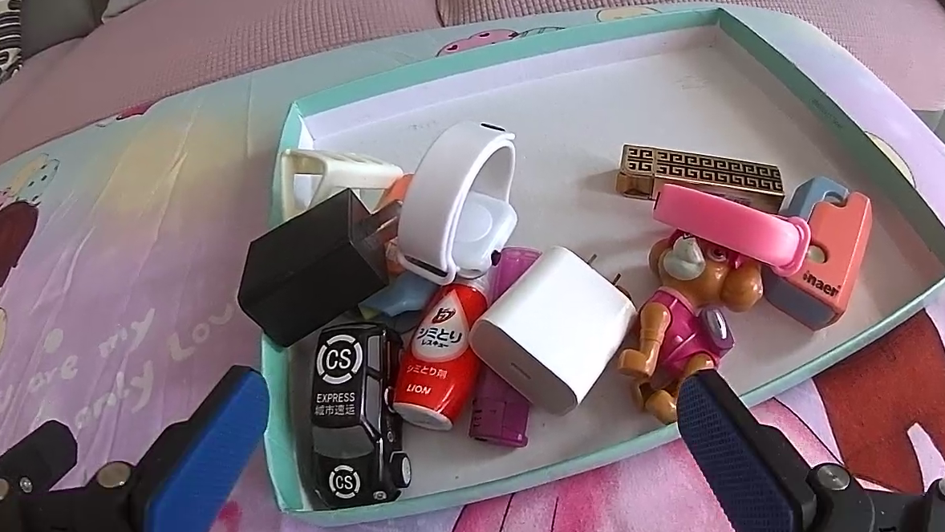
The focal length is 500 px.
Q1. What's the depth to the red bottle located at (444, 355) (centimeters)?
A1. 16.7 centimeters

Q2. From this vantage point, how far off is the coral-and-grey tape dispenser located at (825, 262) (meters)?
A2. 0.160 meters

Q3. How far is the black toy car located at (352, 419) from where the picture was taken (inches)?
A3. 5.9 inches

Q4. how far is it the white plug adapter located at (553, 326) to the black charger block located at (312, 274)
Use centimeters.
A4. 8.3 centimeters

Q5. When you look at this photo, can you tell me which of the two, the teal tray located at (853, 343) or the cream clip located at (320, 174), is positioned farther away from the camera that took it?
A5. The cream clip

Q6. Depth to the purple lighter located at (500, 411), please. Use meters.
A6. 0.161 meters

